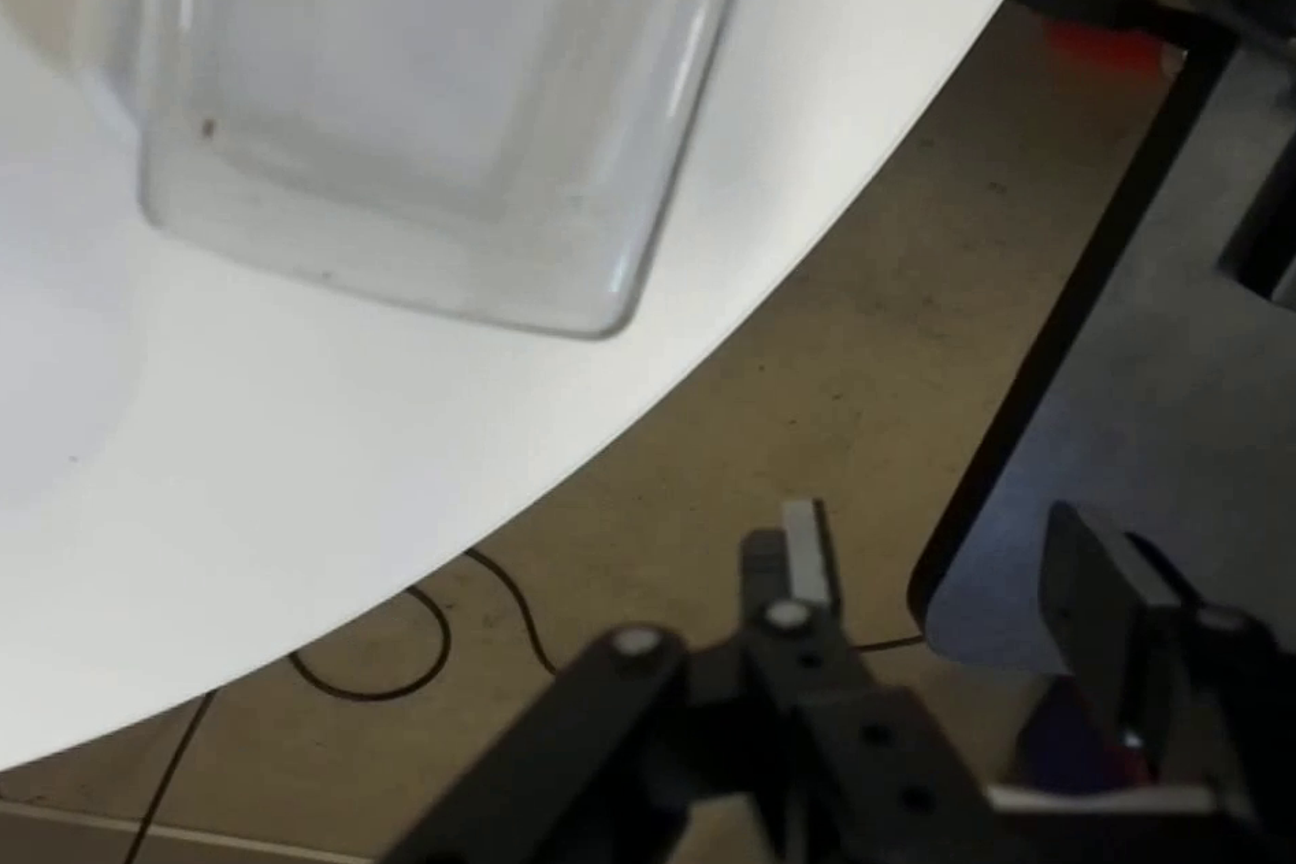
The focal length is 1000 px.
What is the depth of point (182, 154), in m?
0.213
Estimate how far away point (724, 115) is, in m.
0.235
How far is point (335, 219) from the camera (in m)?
0.226
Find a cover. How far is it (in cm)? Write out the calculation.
Location: (385, 169)
Endpoints: (140, 151), (682, 151)
Size in the image = 682 - 140 = 542 px
True size ≈ 11.5 cm
Depth = focal length * true size / size in the image = 1000 * 11.5 / 542 = 21.2 cm
